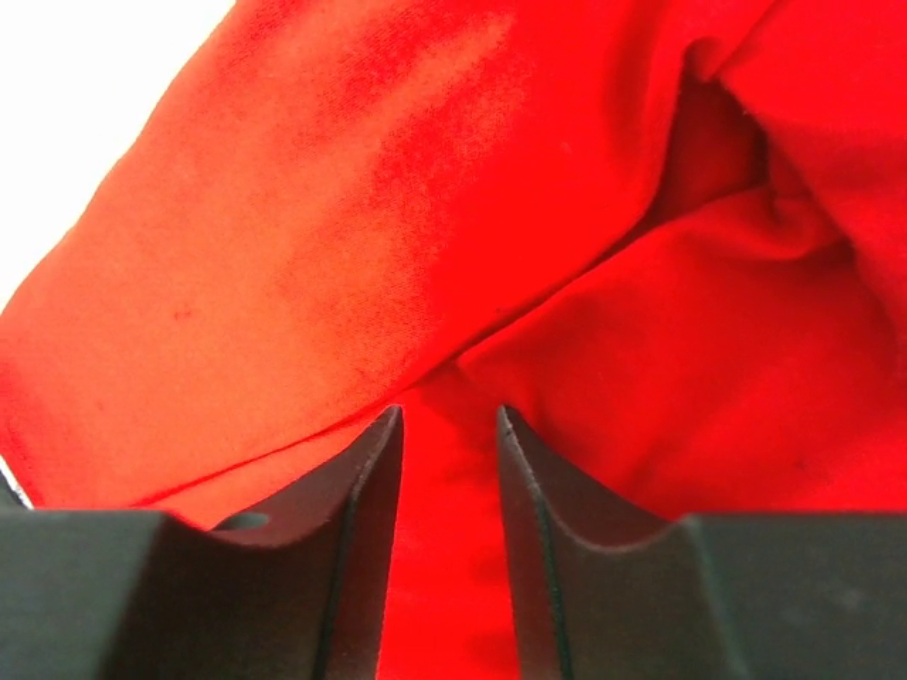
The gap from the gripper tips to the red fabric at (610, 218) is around 0.065 metres.
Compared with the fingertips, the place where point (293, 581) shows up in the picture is lower.
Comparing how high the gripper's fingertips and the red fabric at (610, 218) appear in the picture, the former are lower.
